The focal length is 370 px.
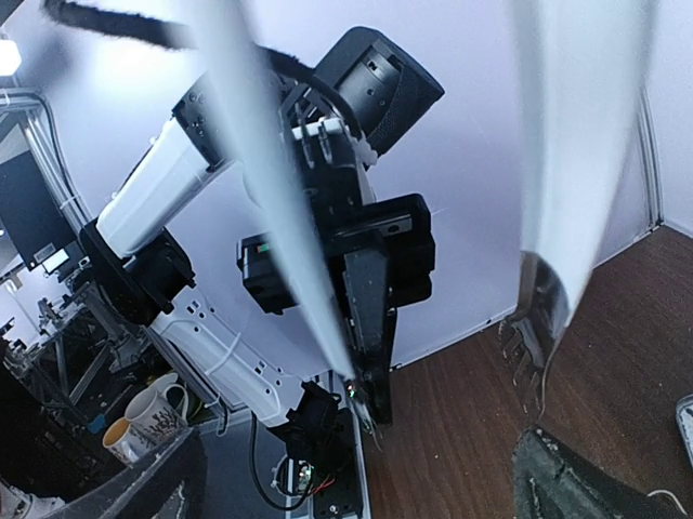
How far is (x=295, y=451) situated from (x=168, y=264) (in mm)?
278

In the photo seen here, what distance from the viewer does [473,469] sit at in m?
0.39

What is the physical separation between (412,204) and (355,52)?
10.0 centimetres

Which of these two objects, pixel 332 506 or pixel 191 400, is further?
pixel 191 400

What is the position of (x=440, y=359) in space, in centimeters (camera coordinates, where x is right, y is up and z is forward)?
(14.9, -17.4, 59.1)

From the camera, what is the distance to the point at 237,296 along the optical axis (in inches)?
24.30

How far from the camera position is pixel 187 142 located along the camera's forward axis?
236mm

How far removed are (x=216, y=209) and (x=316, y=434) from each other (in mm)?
368

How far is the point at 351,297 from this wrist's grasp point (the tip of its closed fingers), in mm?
76

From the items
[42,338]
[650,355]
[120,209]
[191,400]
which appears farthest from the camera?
[42,338]

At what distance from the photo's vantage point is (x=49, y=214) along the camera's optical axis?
55.4 cm

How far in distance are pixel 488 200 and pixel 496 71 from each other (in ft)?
0.70

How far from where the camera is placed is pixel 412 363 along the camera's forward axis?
2.012 feet

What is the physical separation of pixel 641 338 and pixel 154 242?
2.128 feet

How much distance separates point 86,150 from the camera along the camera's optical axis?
49.5 cm

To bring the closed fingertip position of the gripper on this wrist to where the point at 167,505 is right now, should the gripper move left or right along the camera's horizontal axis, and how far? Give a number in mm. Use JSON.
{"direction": "left", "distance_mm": 50}

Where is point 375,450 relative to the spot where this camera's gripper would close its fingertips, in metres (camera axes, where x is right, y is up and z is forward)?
(0.033, -0.229, 0.394)

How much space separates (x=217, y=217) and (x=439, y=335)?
45.0 centimetres

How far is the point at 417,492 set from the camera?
396 mm

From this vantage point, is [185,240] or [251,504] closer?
[251,504]

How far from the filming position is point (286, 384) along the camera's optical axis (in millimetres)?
424

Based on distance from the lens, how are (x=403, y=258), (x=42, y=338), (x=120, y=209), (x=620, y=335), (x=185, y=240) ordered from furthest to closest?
(x=42, y=338) > (x=185, y=240) > (x=620, y=335) > (x=120, y=209) > (x=403, y=258)

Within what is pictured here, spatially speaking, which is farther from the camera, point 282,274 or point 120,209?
point 120,209

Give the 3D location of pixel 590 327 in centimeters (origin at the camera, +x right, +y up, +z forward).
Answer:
(37.2, -11.0, 48.1)

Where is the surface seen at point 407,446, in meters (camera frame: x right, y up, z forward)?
(0.079, -0.269, 0.469)

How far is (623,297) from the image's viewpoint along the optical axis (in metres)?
0.49

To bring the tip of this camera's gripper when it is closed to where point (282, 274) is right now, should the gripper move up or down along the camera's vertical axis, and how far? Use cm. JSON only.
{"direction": "up", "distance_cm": 4.6}
